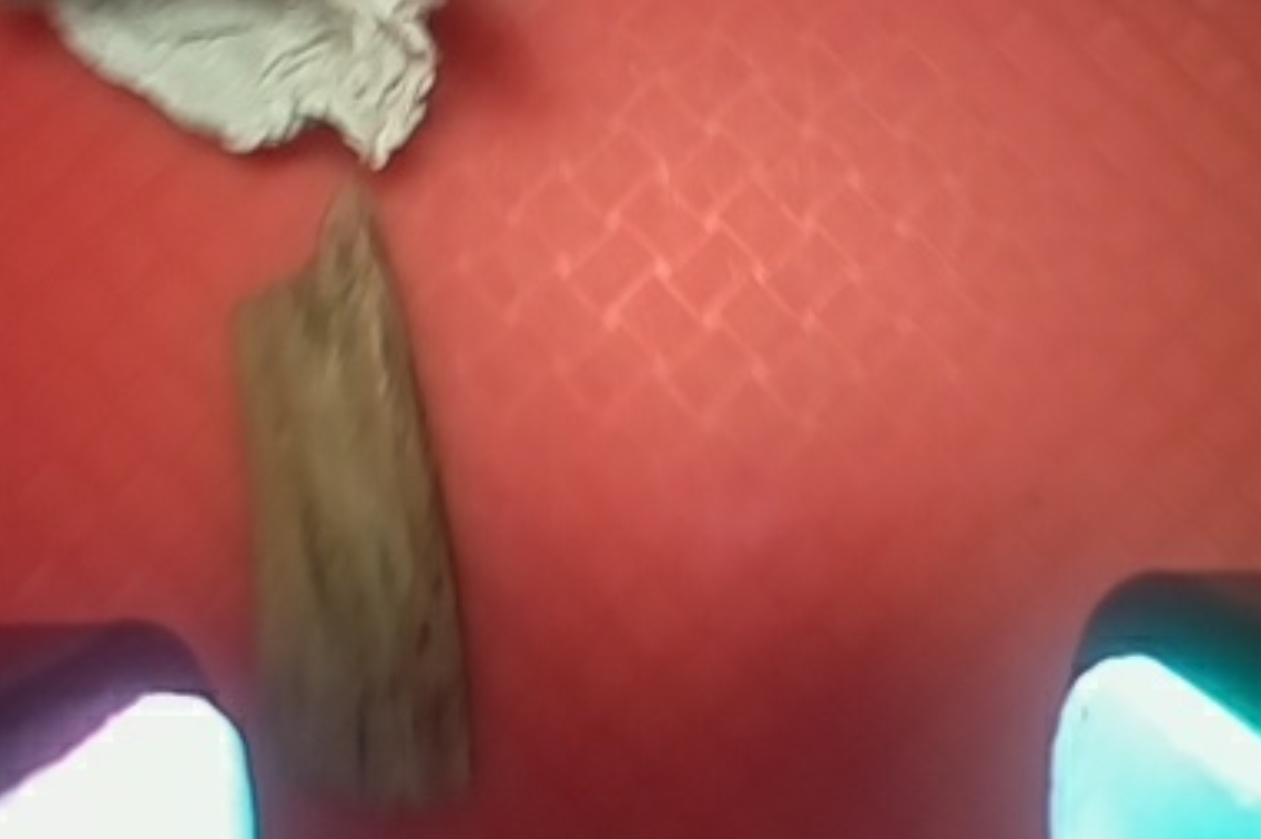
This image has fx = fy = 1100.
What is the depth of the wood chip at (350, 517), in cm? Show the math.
Real span ≈ 6.5 cm
Endpoints: (331, 212), (369, 800)
Apparent span = √((369 − 331)² + (800 − 212)²) = 589 px
Depth = focal length × real span ÷ apparent span = 1100 × 6.5 ÷ 589 = 12.1 cm
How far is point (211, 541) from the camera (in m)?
0.125
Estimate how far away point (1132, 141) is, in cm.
13.3
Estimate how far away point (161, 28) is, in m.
0.127
